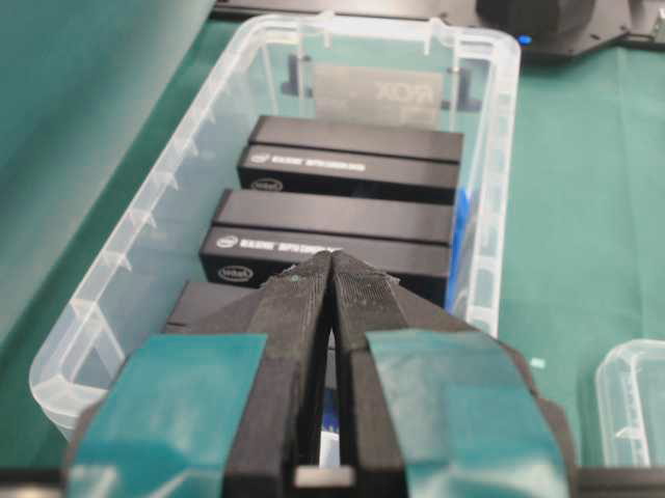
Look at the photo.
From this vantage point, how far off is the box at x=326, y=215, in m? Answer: Around 0.382 m.
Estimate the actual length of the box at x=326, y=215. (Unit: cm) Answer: Around 13.5 cm.
